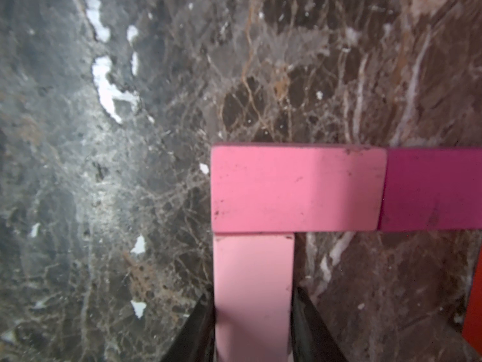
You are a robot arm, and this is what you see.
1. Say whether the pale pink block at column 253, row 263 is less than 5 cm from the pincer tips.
yes
